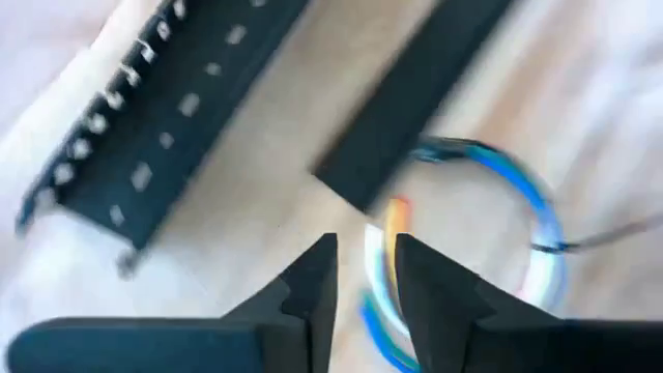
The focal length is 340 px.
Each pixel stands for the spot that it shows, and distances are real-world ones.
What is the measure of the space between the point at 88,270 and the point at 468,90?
298 millimetres

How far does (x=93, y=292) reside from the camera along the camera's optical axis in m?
0.197

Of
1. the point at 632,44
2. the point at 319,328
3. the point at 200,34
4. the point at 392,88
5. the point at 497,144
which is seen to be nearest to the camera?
the point at 319,328

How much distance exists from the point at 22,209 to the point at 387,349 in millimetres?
255

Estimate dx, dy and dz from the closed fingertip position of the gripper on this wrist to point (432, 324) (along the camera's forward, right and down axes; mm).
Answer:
(-37, 11, 10)

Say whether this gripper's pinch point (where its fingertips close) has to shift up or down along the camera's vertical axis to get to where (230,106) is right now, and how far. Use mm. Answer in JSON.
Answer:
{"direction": "up", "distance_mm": 71}

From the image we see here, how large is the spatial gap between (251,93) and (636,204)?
42.1 centimetres

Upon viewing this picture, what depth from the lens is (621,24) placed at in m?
0.334

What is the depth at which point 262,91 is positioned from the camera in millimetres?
221

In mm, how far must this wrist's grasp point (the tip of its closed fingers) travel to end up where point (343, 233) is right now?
139

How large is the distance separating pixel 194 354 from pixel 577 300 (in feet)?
1.373

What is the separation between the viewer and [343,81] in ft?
0.785

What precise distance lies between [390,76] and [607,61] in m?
0.248

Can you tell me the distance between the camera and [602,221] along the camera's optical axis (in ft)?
1.139

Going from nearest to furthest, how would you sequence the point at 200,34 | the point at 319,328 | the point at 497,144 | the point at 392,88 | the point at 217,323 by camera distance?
1. the point at 217,323
2. the point at 319,328
3. the point at 200,34
4. the point at 392,88
5. the point at 497,144

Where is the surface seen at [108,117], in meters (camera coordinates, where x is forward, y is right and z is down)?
(0.185, -0.126, -0.040)

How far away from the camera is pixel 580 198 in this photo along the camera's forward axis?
333mm

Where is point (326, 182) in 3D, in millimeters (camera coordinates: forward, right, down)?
(241, -5, -5)

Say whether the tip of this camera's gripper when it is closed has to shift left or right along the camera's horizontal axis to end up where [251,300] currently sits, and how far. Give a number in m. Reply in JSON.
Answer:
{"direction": "left", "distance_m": 0.026}

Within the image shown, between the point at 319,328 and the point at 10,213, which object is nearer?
the point at 319,328

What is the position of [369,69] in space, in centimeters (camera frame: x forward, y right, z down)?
(24.5, 2.6, -8.8)

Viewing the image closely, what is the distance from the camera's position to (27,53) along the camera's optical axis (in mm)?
178

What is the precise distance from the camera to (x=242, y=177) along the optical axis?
0.221 meters

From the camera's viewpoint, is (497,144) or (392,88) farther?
(497,144)

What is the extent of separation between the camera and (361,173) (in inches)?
9.80

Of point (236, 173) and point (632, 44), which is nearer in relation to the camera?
point (236, 173)

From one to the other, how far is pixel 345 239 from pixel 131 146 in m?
0.151
